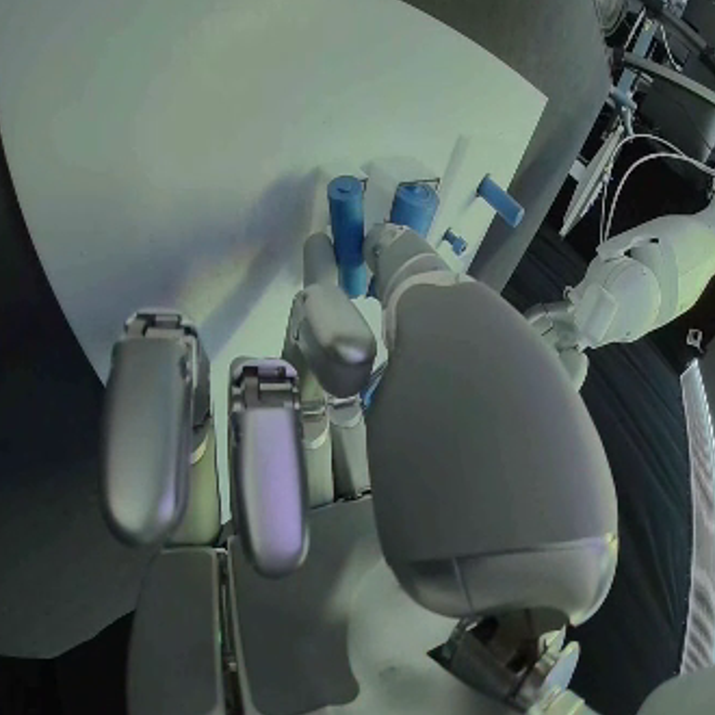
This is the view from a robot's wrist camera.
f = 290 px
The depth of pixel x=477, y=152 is 7.6 inches.
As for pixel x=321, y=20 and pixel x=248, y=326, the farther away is pixel x=248, y=326.
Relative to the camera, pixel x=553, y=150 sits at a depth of 13.8 inches.
